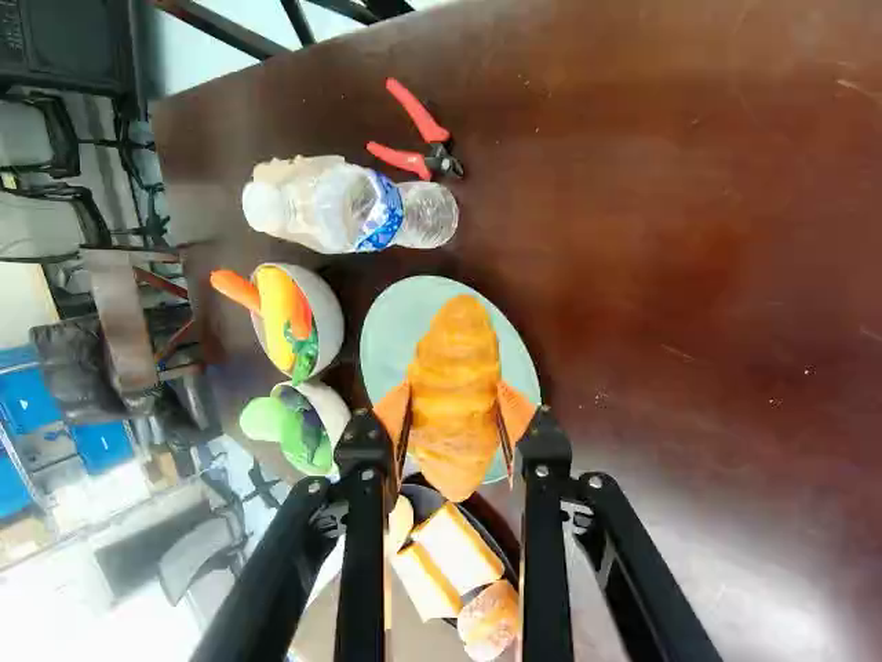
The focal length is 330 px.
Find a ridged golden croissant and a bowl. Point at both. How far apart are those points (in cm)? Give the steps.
Ridged golden croissant: pixel (455, 368), depth ≈ 17.3 cm
Bowl: pixel (323, 302), depth ≈ 41.9 cm
Difference across the image ≈ 18.0 cm
Depth difference = 41.9 - 17.3 = 24.6 cm
Straight-line distance = √(difference across the image² + depth difference²) = √(18.0² + 24.6²) = 30.5 cm
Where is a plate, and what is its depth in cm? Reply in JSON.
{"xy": [403, 311], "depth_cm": 38.6}
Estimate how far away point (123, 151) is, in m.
2.346
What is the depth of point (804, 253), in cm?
20.1
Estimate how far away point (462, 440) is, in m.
0.178
